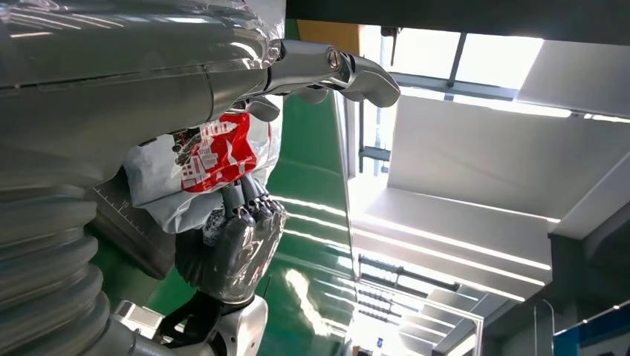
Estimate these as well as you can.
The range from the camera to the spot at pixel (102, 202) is twenty-five centimetres.
